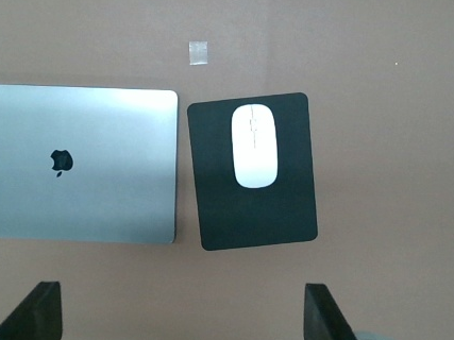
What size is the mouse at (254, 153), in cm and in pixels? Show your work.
True span ≈ 11.5 cm
Edge pixels: (254, 104), (254, 188)
Span in the image = 188 - 104 = 84 px
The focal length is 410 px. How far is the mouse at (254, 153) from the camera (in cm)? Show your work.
Depth = focal length · true span / span in the image = 410 · 11.5 / 84 = 56.1 cm
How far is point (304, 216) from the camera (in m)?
0.572
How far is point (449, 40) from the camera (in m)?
0.546
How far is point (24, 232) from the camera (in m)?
0.572
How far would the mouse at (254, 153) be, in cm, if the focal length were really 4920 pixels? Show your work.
Depth = focal length · true span / span in the image = 4920 · 11.5 / 84 = 673.6 cm
